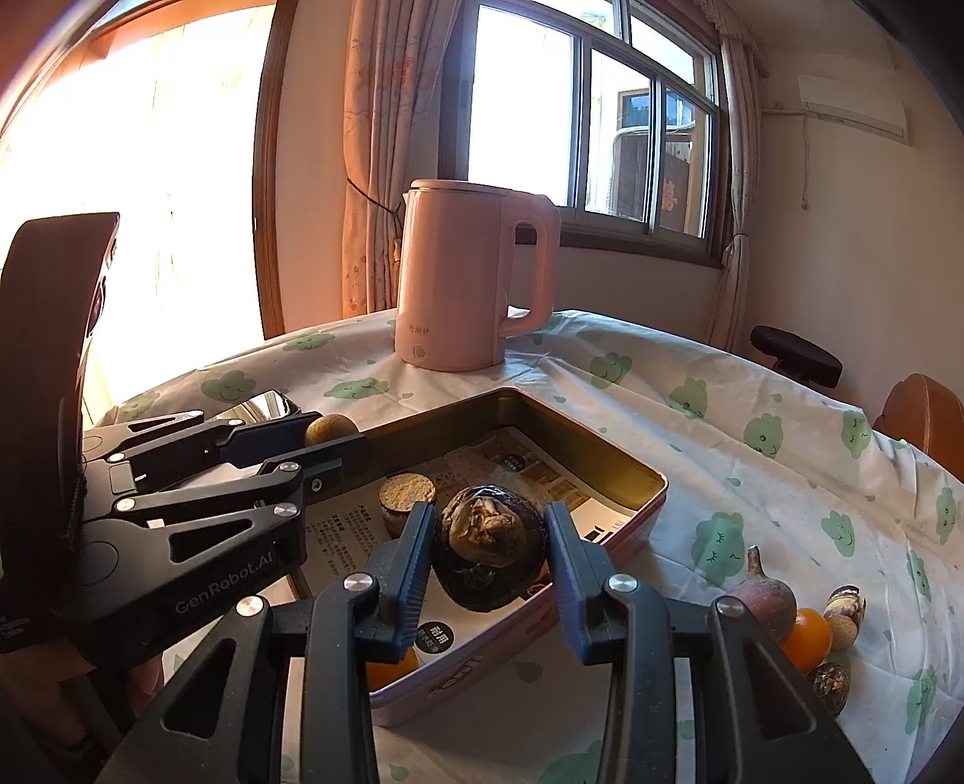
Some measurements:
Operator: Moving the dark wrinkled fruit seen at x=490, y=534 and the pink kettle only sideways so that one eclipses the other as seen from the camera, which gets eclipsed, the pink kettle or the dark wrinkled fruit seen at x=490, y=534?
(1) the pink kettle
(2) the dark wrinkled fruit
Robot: (1)
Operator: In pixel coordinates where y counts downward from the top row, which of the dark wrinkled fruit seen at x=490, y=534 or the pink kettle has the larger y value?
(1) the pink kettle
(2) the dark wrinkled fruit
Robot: (2)
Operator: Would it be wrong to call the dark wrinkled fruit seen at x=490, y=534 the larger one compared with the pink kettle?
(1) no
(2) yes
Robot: (2)
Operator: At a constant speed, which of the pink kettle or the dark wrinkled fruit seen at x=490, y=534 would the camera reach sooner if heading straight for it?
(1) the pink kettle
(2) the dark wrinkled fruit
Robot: (2)
